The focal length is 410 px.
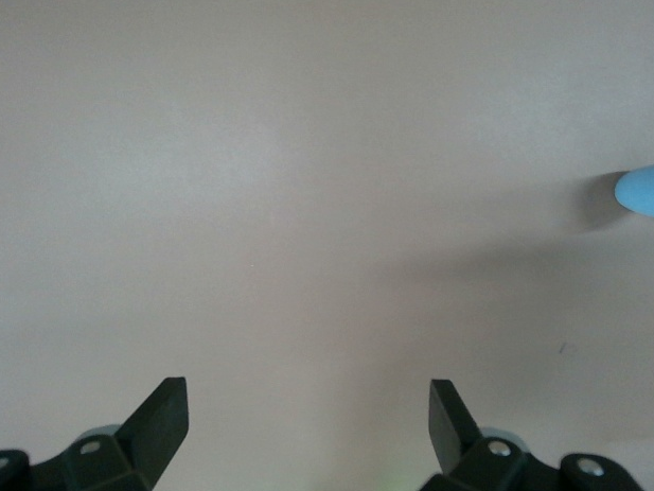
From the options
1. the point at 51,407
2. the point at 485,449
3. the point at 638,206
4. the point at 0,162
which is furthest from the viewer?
the point at 51,407

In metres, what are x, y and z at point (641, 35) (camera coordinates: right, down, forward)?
(0.432, -0.288, 0.555)

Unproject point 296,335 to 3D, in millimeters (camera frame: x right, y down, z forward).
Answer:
(-48, 140, 640)

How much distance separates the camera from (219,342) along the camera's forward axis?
2.119 feet

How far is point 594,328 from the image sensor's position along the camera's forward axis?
24.53 inches

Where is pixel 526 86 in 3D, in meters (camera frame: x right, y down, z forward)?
(0.280, -0.224, 0.571)

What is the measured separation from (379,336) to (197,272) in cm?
29.7

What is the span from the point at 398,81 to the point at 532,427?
581 millimetres

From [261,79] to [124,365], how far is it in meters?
0.49

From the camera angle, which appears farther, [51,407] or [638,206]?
[51,407]

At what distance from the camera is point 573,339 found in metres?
0.63

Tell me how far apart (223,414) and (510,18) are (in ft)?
2.39

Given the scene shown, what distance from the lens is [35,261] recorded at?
63.5 centimetres

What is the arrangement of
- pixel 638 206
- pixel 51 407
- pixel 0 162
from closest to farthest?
pixel 638 206, pixel 0 162, pixel 51 407

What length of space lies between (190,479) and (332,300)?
0.40 metres

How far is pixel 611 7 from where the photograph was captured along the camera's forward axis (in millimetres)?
551

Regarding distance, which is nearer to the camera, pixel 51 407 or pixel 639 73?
pixel 639 73

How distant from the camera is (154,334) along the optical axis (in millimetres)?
648

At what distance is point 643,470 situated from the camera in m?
0.66

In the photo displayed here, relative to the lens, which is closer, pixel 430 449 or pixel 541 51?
pixel 541 51

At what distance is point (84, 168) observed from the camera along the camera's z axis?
610mm

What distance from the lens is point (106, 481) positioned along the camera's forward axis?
0.09 meters

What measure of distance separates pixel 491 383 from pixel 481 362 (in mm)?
40
